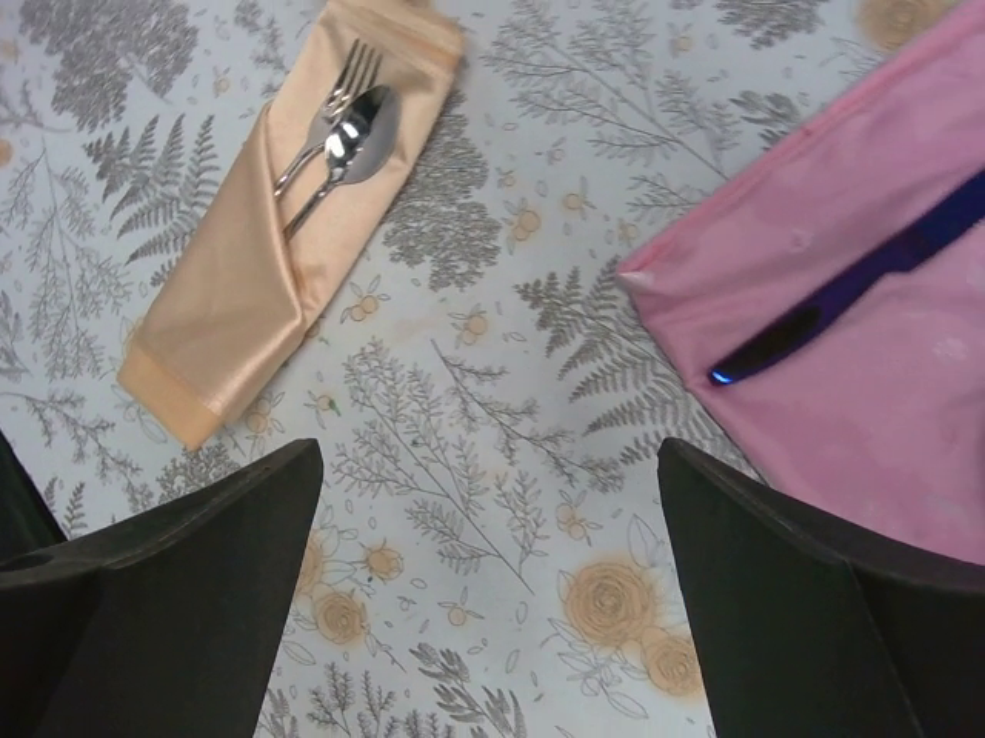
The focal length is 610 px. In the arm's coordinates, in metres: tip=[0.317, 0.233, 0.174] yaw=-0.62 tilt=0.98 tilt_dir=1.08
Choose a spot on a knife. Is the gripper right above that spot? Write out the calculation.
Knife: pixel (959, 211)
Spot straight below the gripper: (549, 444)
Error right in the picture ≈ 0.188 m
Error up in the picture ≈ 0.106 m
Picture right, in the arm's axes = (cos(yaw), sin(yaw)) = (cos(-0.62), sin(-0.62)) = (0.814, -0.581)
Picture up, in the arm's axes = (-sin(yaw), cos(yaw)) = (0.581, 0.814)
Move = error right × picture right + error up × picture up = 0.188 × (0.814, -0.581) + 0.106 × (0.581, 0.814) = (0.215, -0.023) m
New position = tip + move = (0.317, 0.233) + (0.215, -0.023) = (0.532, 0.210) m
Distance to move = √(0.215² + (-0.023)²) = 0.216 m
Lined up (within 0.02 m)? 0.216 ≥ 0.02, so no
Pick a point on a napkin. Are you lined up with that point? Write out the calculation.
Napkin: pixel (240, 299)
Spot straight below the gripper: (549, 444)
Error right in the picture ≈ -0.156 m
Error up in the picture ≈ 0.074 m
Picture right, in the arm's axes = (cos(yaw), sin(yaw)) = (cos(-0.62), sin(-0.62)) = (0.814, -0.581)
Picture up, in the arm's axes = (-sin(yaw), cos(yaw)) = (0.581, 0.814)
Move = error right × picture right + error up × picture up = -0.156 × (0.814, -0.581) + 0.074 × (0.581, 0.814) = (-0.084, 0.151) m
New position = tip + move = (0.317, 0.233) + (-0.084, 0.151) = (0.233, 0.384) m
Distance to move = √((-0.084)² + 0.151²) = 0.173 m
Lined up (within 0.02 m)? 0.173 ≥ 0.02, so no
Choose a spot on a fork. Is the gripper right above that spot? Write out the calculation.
Fork: pixel (360, 68)
Spot straight below the gripper: (549, 444)
Error right in the picture ≈ -0.095 m
Error up in the picture ≈ 0.197 m
Picture right, in the arm's axes = (cos(yaw), sin(yaw)) = (cos(-0.62), sin(-0.62)) = (0.814, -0.581)
Picture up, in the arm's axes = (-sin(yaw), cos(yaw)) = (0.581, 0.814)
Move = error right × picture right + error up × picture up = -0.095 × (0.814, -0.581) + 0.197 × (0.581, 0.814) = (0.037, 0.216) m
New position = tip + move = (0.317, 0.233) + (0.037, 0.216) = (0.354, 0.449) m
Distance to move = √(0.037² + 0.216²) = 0.219 m
Lined up (within 0.02 m)? 0.219 ≥ 0.02, so no
